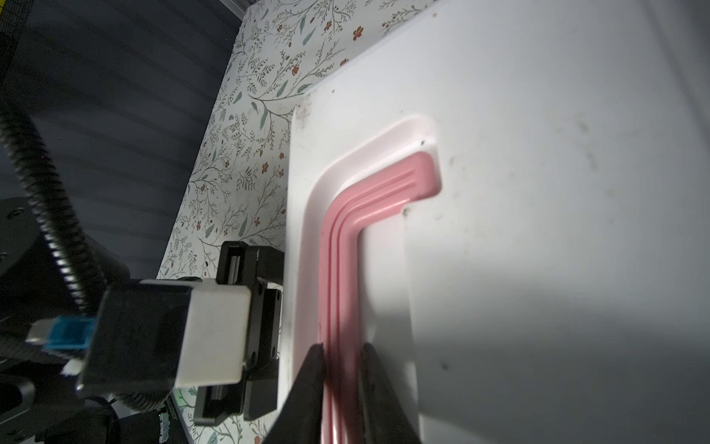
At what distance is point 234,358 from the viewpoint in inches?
3.53

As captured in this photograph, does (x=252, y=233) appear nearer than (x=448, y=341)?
No

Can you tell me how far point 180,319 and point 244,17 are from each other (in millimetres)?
698

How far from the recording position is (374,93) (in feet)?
0.35

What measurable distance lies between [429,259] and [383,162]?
0.144 ft

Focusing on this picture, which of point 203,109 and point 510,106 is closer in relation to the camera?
point 510,106

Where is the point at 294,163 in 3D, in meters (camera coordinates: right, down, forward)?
(-0.024, -0.025, 0.127)

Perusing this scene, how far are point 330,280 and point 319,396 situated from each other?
0.128 ft

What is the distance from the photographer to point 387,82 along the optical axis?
0.337 feet

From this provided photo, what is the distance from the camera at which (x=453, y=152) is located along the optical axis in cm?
8.0

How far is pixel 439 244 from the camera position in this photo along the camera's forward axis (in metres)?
0.08

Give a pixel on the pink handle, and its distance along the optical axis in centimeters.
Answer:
[342, 238], 10.5 centimeters

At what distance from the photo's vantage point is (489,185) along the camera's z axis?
0.07 m

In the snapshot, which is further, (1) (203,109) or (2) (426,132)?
(1) (203,109)

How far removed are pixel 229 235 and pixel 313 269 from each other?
0.34m

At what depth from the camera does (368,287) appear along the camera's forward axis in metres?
0.10

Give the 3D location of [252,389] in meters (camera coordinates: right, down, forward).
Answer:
(-0.051, 0.093, 0.143)

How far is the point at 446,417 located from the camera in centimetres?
6.5
